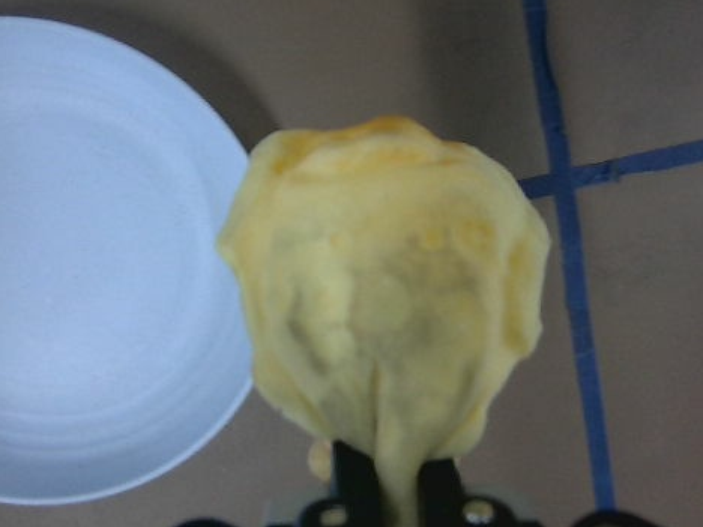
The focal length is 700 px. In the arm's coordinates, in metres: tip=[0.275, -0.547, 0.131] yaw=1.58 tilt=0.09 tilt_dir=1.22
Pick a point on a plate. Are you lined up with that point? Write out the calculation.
Plate: at (51, 350)
Where the gripper would land: (384, 455)
Offset right in the image ≈ -0.118 m
Offset up in the image ≈ -0.019 m, after correcting for the viewing angle (in raw pixels, the point is above the landing spot)
Image right, in the arm's axes = (cos(yaw), sin(yaw)) = (cos(1.58), sin(1.58)) = (-0.009, 1.000)
Image up, in the arm's axes = (-sin(yaw), cos(yaw)) = (-1.000, -0.009)
Move = offset right × image right + offset up × image up = -0.118 × (-0.009, 1.000) + (-0.019) × (-1.000, -0.009) = (0.020, -0.118) m
Goal = tip + move = (0.275, -0.547) + (0.020, -0.118) = (0.295, -0.665) m
Length of the move = √(0.020² + (-0.118)²) = 0.120 m
Lined up (within 0.02 m)? 0.120 ≥ 0.02, so no
